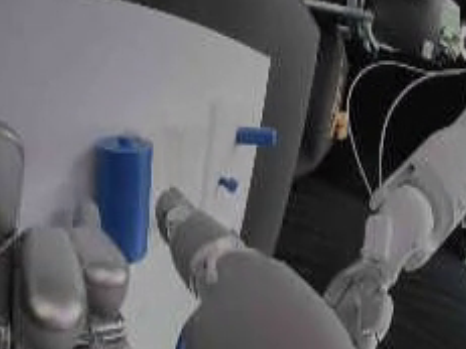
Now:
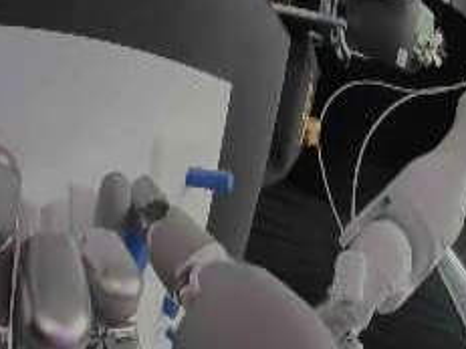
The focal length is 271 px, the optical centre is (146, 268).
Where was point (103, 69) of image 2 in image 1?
[183, 30]
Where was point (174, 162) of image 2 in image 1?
[227, 117]
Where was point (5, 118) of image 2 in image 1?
[124, 48]
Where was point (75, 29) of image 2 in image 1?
out of view
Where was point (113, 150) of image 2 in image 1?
[188, 93]
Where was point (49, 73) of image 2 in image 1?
[151, 25]
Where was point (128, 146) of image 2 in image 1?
[197, 93]
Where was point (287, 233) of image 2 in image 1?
[317, 225]
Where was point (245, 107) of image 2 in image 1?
[280, 85]
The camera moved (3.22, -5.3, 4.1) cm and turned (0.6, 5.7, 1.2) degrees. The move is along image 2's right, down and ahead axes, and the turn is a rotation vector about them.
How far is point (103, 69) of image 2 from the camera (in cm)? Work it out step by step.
Match in image 1: (183, 30)
Lens distortion: too large to triangulate
Depth by eye ≈ 13.9 cm
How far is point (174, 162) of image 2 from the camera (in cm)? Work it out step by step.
Match in image 1: (227, 117)
Lens distortion: too large to triangulate
Depth by eye ≈ 23.6 cm
